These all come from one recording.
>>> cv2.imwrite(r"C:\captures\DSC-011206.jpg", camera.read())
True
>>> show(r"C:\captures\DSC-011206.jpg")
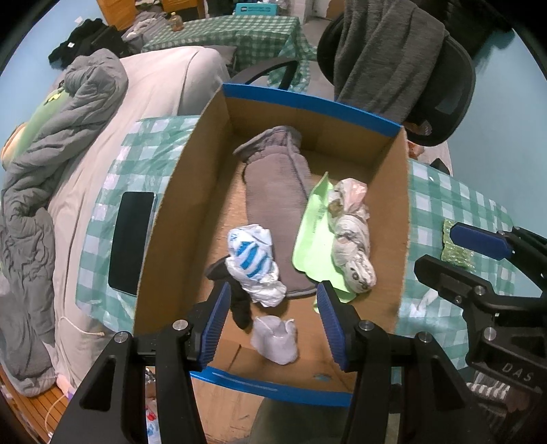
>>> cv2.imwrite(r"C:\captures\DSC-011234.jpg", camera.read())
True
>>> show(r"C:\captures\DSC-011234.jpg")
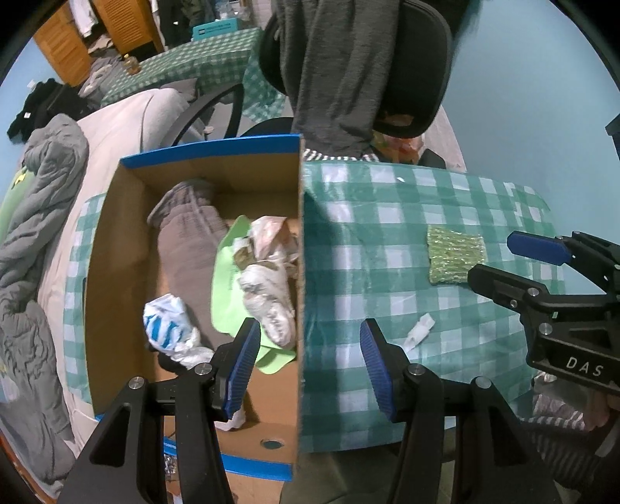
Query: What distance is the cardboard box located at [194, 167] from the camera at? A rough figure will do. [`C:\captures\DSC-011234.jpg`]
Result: about 24 cm
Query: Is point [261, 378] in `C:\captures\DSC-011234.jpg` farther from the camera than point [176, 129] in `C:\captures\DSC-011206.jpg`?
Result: no
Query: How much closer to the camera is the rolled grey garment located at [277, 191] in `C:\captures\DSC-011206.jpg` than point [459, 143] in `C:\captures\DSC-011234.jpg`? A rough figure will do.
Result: 44 cm
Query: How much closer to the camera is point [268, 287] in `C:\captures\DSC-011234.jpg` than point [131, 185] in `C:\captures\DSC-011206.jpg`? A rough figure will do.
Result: 8 cm
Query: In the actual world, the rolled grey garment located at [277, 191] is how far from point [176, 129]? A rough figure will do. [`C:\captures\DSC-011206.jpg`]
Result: about 24 cm
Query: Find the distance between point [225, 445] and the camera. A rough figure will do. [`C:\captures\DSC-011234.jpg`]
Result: about 17 cm
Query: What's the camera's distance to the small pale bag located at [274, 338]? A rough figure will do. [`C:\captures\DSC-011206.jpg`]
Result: about 21 cm
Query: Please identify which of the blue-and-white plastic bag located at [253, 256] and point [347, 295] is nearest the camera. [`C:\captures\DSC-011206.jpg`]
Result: the blue-and-white plastic bag located at [253, 256]
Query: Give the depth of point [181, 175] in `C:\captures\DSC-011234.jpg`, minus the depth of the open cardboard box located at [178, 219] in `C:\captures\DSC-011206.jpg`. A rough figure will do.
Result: 4 cm
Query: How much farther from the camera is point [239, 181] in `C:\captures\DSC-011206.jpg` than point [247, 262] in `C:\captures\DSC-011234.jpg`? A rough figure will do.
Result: 6 cm
